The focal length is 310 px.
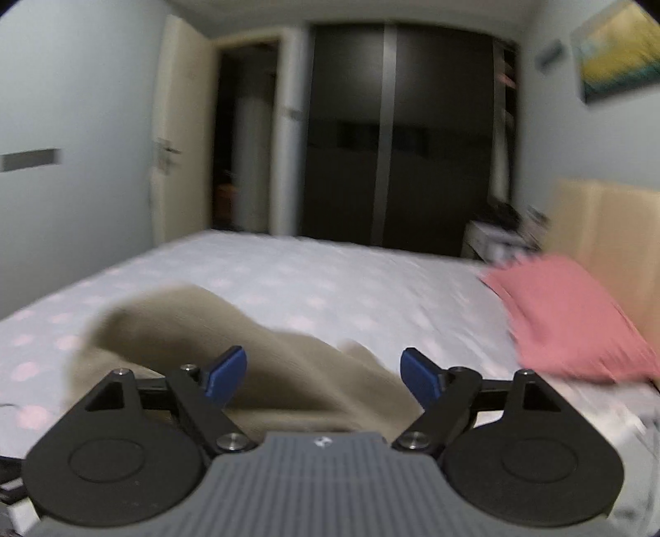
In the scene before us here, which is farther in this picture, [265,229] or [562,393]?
[265,229]

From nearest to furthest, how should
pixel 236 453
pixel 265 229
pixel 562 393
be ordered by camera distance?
pixel 236 453 → pixel 562 393 → pixel 265 229

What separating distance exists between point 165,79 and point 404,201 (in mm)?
2048

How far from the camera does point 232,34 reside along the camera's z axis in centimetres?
207.0

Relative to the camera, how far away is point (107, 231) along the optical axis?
1.648 meters

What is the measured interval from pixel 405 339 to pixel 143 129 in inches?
83.76

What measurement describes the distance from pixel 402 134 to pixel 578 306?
1.884 metres

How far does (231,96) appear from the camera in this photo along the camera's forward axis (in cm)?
323.8

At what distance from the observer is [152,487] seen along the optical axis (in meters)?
0.038

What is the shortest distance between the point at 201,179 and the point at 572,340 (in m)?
2.804

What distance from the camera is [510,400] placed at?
0.069 metres

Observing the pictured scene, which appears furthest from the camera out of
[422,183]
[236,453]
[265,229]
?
[265,229]

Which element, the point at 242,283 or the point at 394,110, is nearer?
the point at 242,283

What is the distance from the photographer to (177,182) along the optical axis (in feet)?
7.009

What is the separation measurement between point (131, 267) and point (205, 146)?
71.28 inches

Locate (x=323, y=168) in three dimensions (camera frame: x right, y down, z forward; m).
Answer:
(-0.019, -0.891, 2.392)

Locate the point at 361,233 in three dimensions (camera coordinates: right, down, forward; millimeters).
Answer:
(287, -367, 2471)

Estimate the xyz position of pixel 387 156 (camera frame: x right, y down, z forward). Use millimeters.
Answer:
(472, -943, 2225)

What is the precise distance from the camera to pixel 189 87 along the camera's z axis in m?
1.962

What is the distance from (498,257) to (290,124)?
1832 millimetres

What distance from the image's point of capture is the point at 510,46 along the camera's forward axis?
65.24 inches

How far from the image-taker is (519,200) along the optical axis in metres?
1.958

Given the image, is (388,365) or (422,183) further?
(422,183)
